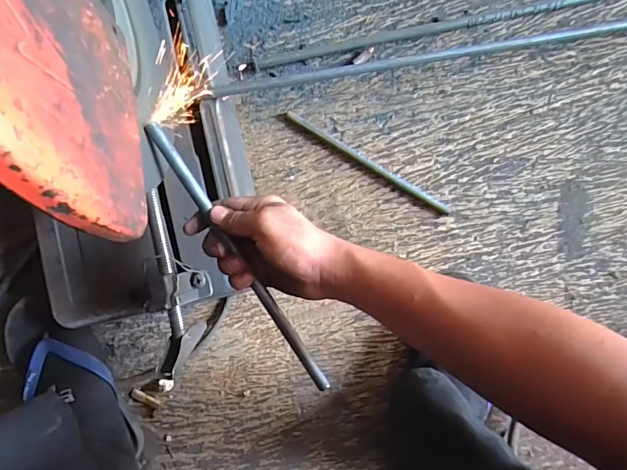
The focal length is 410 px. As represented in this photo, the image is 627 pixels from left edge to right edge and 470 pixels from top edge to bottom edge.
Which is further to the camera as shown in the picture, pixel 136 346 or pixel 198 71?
pixel 136 346

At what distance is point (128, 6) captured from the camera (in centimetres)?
36.2

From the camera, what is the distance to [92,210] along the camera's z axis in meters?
0.208

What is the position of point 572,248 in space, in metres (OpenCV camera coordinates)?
(0.336, 0.017, 0.529)

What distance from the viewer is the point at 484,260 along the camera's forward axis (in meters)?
0.535

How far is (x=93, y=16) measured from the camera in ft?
0.766

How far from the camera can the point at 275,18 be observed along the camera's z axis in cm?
55.5

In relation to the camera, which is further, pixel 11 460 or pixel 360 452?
pixel 360 452

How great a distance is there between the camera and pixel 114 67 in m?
0.246

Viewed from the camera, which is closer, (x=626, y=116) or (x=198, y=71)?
(x=198, y=71)

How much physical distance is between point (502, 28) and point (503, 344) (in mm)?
471

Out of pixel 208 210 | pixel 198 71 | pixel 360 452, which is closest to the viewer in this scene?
pixel 208 210

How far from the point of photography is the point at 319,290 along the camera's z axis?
0.319 m

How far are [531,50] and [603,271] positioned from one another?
1.000ft

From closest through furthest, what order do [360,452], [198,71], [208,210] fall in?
[208,210] < [198,71] < [360,452]

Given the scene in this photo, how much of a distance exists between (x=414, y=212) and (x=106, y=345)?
0.449 m

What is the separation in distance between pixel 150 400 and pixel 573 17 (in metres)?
0.754

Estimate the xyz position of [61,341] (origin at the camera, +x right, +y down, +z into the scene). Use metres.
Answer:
(-0.318, 0.135, 0.514)

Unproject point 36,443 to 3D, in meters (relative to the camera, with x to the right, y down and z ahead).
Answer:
(-0.261, 0.196, 0.382)

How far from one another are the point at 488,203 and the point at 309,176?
9.44 inches

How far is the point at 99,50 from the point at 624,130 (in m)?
0.607

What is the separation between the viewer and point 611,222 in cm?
52.4

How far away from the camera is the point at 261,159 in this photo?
0.549 meters
